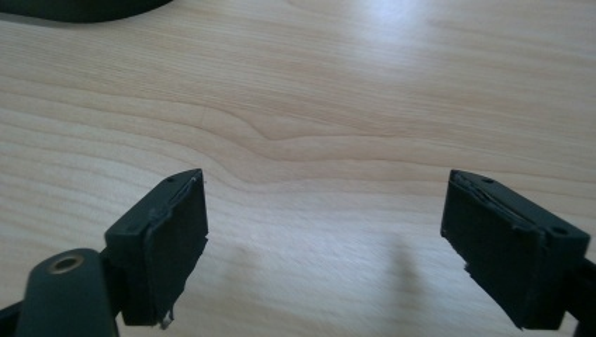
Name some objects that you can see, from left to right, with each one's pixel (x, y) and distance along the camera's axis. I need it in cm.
black plastic object: [66, 294]; 6.4 cm
black plastic object: [158, 243]; 8.2 cm
black plastic object: [525, 256]; 7.9 cm

